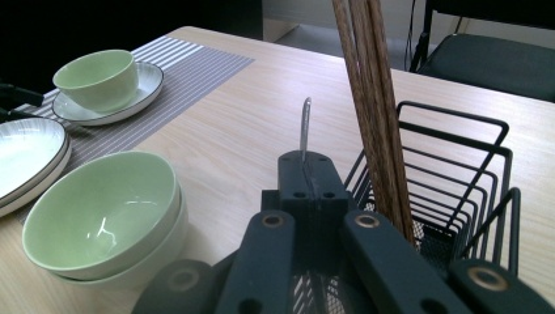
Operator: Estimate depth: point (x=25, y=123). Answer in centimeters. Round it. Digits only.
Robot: 42
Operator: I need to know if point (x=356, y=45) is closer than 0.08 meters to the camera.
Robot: no
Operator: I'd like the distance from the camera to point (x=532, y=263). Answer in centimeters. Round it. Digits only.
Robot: 25
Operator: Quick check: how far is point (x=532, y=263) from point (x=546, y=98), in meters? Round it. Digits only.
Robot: 0.77
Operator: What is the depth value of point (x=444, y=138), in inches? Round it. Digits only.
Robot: 8
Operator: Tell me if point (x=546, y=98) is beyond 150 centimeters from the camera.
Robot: no
